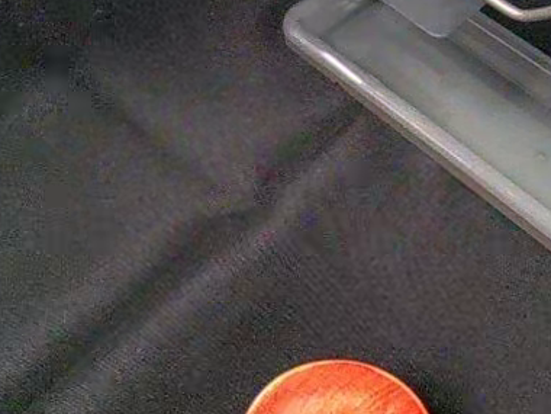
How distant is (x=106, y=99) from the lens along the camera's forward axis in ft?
0.821

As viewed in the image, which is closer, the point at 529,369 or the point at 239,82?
the point at 529,369

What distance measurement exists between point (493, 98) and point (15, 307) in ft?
0.667

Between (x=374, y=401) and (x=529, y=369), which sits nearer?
(x=374, y=401)

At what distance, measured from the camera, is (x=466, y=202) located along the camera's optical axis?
21.9 cm

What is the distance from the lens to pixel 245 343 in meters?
0.202

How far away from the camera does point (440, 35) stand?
202mm

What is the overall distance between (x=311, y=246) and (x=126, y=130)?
0.093 m

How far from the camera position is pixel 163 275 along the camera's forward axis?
0.705 ft

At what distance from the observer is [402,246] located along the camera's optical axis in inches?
8.41

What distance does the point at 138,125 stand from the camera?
24.4cm

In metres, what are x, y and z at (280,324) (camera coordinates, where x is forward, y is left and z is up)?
(0.204, -0.002, -0.042)

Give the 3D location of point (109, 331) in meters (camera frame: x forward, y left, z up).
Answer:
(0.207, 0.060, -0.045)

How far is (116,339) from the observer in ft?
0.674

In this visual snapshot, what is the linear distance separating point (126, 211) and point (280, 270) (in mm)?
66

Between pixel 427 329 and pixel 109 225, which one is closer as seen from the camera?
pixel 427 329

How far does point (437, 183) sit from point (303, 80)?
7.5 cm

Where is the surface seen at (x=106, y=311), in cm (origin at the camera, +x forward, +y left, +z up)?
(21.0, 6.2, -3.8)

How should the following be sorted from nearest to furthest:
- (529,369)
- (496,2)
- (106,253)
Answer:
(496,2), (529,369), (106,253)

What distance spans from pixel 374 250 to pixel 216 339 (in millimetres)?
67

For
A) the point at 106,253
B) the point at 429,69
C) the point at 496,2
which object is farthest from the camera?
the point at 429,69

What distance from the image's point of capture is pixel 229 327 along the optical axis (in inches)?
8.07
